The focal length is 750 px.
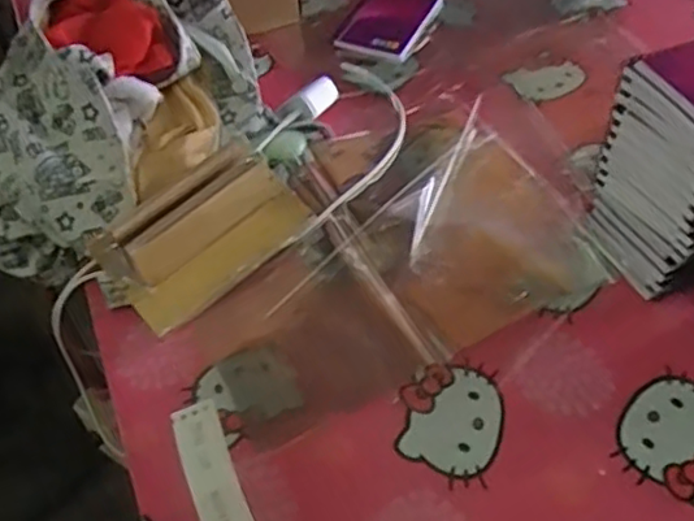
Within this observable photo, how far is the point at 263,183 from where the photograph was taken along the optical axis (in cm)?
59.7

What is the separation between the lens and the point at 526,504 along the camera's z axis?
47.2 cm

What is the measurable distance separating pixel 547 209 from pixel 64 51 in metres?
0.424

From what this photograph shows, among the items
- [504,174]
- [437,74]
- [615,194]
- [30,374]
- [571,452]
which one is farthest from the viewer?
[30,374]

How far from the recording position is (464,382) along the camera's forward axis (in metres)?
0.534

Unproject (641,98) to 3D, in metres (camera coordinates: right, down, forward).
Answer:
(0.195, -0.108, 0.501)

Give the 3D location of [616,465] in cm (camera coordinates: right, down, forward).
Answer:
(17.2, 13.1, 48.6)

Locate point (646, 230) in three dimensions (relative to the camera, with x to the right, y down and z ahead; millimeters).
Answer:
(216, -22, 547)

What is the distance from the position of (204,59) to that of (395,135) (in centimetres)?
20.0

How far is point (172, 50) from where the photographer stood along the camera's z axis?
663 millimetres

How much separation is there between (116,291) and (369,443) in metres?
0.239

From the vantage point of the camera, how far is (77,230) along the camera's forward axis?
622 mm

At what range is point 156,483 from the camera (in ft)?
1.652

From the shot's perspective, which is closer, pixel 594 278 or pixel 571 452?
pixel 571 452

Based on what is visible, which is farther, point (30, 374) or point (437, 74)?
point (30, 374)

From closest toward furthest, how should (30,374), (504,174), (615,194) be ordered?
(615,194)
(504,174)
(30,374)

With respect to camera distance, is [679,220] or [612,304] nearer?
[679,220]

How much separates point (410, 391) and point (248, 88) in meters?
0.332

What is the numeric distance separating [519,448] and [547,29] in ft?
1.670

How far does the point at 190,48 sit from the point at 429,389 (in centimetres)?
37.4

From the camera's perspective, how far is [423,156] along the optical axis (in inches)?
27.40

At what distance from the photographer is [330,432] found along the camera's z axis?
517 mm

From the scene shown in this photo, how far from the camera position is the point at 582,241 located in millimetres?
602
